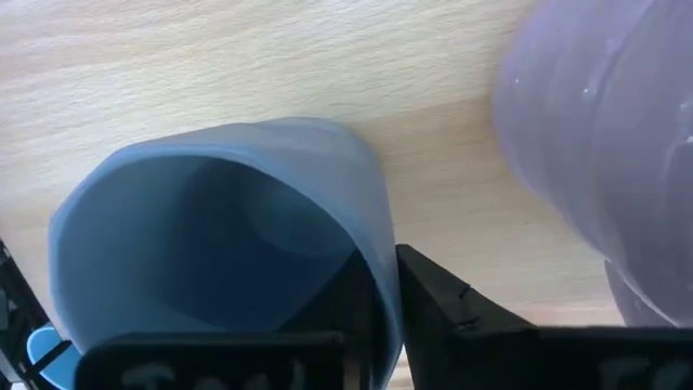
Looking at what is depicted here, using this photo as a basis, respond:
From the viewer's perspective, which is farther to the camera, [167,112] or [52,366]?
[52,366]

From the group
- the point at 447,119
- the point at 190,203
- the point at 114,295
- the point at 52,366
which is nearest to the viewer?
the point at 114,295

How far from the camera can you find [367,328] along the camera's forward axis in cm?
7.1

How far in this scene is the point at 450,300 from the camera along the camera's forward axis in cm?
6.9

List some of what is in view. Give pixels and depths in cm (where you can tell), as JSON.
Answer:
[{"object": "lilac mug", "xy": [607, 141]}, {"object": "grey-blue mug", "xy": [205, 249], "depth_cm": 14.1}]

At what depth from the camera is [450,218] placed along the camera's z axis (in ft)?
0.56

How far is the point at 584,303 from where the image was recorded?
0.576 ft

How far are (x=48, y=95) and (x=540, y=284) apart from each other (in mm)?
277

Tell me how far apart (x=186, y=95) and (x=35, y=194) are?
12.6cm

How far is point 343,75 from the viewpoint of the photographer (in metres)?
0.16

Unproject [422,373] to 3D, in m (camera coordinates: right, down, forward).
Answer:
(0.017, 0.040, 0.080)

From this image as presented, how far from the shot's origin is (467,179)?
0.537 ft

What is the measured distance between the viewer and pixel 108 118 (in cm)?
18.6

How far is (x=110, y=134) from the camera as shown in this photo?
189 millimetres

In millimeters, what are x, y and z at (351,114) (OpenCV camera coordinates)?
(2, -38, 163)

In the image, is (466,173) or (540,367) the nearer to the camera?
(540,367)

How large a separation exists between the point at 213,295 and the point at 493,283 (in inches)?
5.28

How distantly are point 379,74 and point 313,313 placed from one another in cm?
12.0
